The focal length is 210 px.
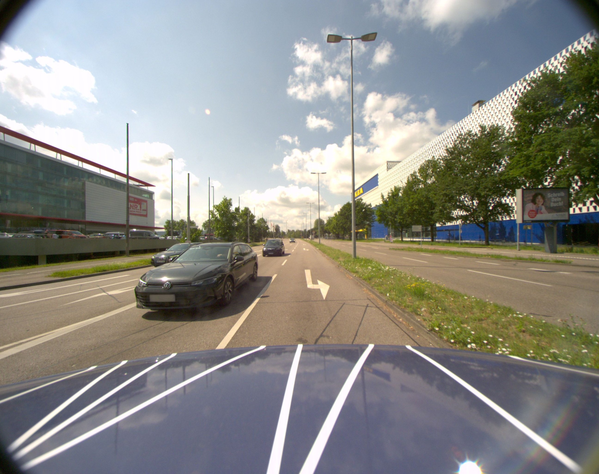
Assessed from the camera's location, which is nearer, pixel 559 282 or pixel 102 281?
pixel 559 282

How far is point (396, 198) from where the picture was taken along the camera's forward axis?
5282 cm

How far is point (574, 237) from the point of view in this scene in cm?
3960

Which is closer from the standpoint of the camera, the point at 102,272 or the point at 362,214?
the point at 102,272

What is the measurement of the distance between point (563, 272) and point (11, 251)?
34.3m

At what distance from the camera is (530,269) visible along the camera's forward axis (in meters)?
10.8

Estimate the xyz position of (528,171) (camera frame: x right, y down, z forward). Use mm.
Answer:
(22292, -6592, 20572)

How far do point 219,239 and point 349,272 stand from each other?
49.3 metres

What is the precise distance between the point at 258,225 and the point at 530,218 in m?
65.2

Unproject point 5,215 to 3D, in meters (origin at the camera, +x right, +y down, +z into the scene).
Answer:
(-68.16, -5.48, 48.65)

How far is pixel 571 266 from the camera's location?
11.4 m

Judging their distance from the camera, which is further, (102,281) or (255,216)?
(255,216)

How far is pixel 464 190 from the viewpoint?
28.6m

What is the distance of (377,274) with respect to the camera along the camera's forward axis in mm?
8235

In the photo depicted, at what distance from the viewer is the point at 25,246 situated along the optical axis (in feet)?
50.7

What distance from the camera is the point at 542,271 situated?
1021 cm

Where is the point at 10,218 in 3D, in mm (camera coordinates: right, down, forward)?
(-72083, -5263, 52250)

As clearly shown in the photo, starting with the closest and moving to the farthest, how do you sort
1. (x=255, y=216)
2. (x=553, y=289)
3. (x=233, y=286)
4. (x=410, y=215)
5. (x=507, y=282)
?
(x=233, y=286)
(x=553, y=289)
(x=507, y=282)
(x=410, y=215)
(x=255, y=216)

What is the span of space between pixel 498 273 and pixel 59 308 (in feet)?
52.1

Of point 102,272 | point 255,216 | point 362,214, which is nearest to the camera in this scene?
point 102,272

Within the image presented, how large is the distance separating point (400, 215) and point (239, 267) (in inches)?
1788

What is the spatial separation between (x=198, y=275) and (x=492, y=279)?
406 inches

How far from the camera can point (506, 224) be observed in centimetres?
3968
